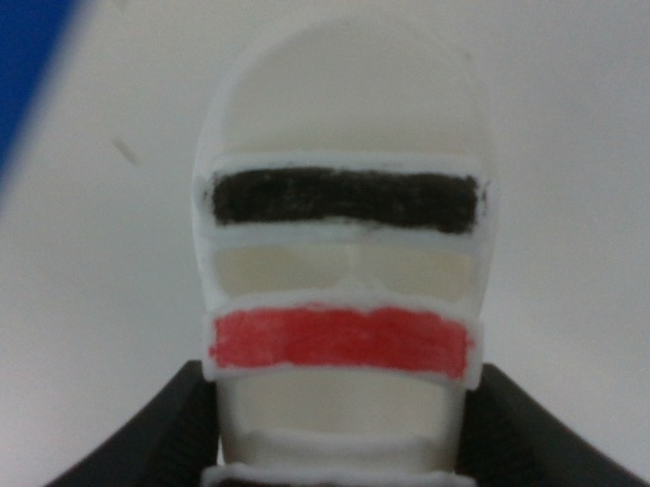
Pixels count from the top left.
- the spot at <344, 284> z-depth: 97 mm.
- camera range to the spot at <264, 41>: 207 mm.
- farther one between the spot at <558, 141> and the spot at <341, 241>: The spot at <558, 141>.
